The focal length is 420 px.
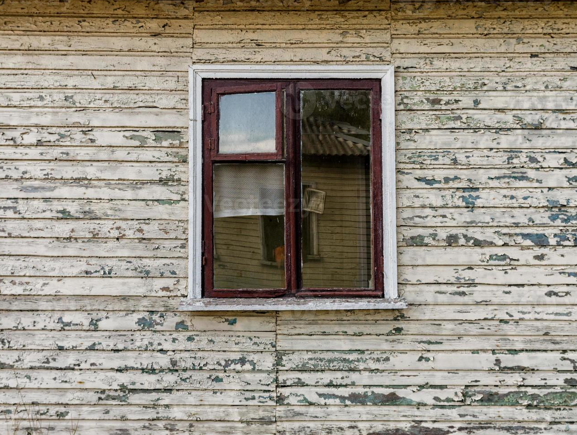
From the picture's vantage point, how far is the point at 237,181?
2.76 meters

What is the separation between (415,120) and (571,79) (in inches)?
40.6

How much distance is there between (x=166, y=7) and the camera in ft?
9.18

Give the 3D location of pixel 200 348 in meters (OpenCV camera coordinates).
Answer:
(-0.55, 0.82, 2.65)

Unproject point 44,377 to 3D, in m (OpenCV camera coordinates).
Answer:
(-1.53, 1.00, 2.65)

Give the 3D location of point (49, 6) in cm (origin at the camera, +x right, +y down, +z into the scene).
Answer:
(-158, -139, 279)

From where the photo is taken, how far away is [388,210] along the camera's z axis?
2697mm

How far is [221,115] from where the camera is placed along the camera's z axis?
2783 mm

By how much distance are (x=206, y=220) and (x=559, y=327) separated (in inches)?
91.3

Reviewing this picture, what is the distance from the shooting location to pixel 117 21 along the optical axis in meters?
2.79

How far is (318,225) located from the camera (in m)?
2.76

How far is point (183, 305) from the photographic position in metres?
2.58

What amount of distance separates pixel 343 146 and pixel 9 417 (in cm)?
271

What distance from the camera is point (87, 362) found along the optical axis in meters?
2.65

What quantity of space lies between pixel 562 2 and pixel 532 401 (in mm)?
2567

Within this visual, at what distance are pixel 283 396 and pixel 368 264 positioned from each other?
3.24 feet

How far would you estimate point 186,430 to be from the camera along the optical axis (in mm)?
2627

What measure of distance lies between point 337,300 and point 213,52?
179 cm
